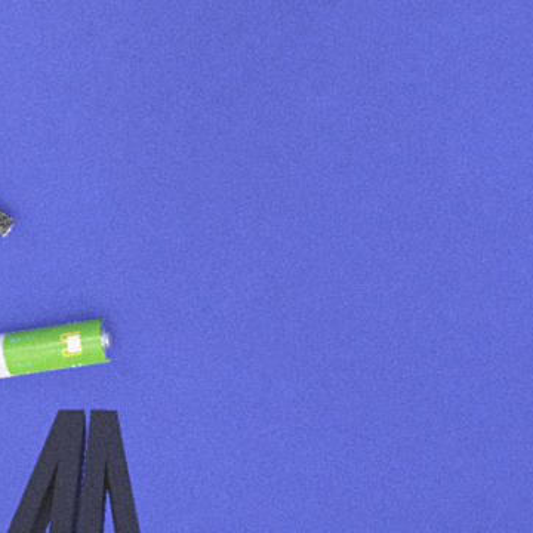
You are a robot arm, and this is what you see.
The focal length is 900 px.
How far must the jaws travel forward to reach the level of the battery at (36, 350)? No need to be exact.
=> Roughly 21 cm.
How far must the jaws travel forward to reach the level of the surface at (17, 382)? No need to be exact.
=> Roughly 23 cm.
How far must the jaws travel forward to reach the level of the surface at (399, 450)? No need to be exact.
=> Roughly 23 cm.
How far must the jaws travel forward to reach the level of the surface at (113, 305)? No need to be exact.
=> Roughly 23 cm.
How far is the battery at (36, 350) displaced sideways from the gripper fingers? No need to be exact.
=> Left by 5 cm.
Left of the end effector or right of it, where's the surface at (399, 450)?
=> Right.
